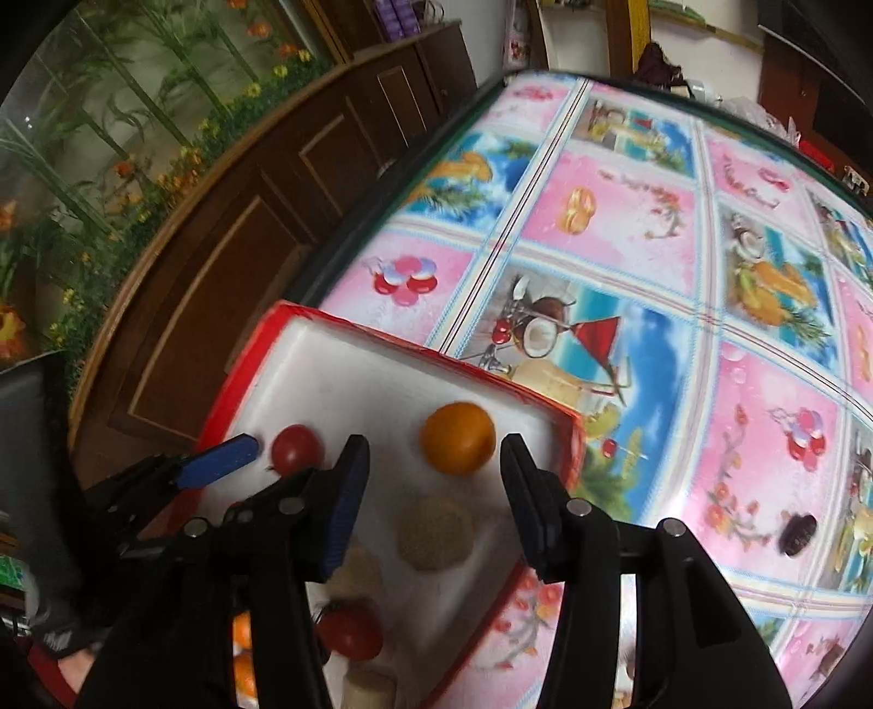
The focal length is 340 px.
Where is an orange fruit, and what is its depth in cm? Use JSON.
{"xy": [459, 439], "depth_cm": 13.5}
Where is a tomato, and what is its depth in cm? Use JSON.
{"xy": [295, 451], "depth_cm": 16.1}
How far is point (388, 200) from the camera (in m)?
0.265
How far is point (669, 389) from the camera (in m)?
0.145
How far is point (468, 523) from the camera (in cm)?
12.4
